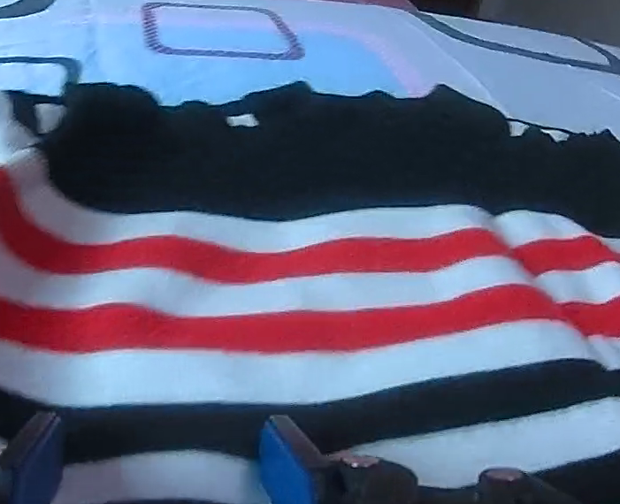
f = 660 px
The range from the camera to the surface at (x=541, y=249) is 25 centimetres.
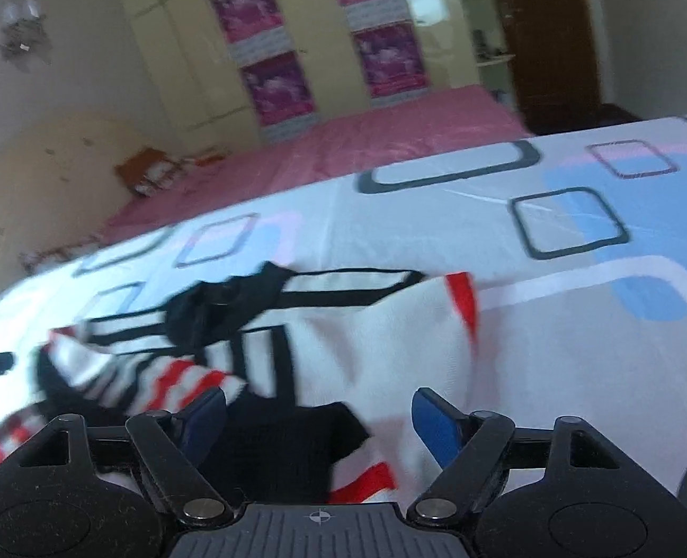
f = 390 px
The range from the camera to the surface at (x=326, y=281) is 36 centimetres.
